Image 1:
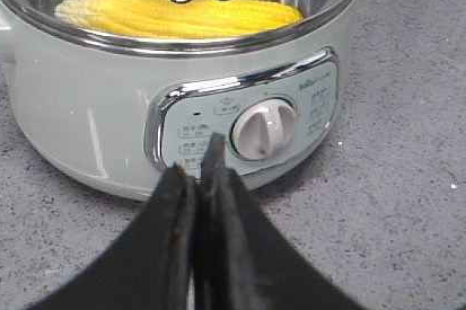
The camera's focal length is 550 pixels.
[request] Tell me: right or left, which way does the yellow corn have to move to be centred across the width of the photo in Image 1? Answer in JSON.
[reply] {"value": "right"}
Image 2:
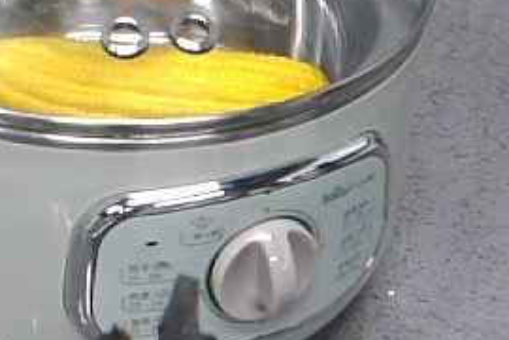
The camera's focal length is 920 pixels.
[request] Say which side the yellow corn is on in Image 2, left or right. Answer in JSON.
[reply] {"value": "left"}
